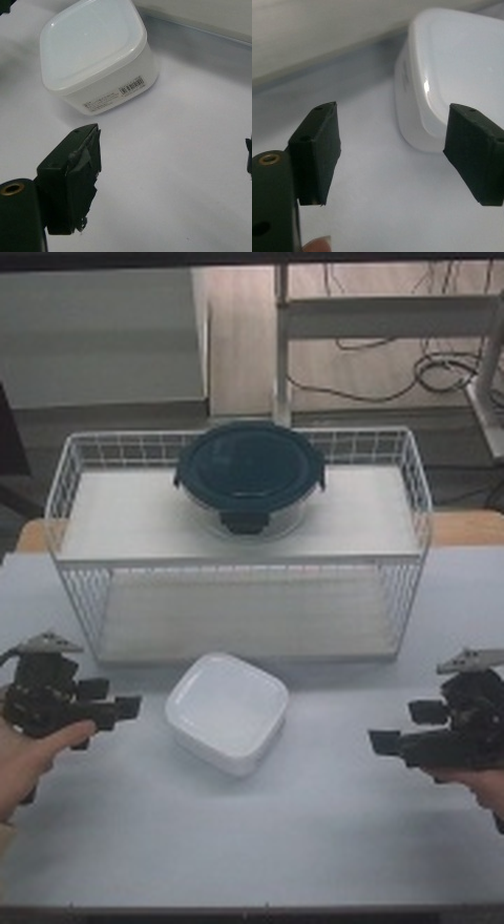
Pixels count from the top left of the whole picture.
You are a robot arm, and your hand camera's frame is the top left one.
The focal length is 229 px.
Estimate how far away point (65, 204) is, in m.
0.069
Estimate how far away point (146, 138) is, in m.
0.233
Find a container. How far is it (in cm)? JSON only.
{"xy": [91, 58], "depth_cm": 21.5}
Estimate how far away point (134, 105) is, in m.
0.256
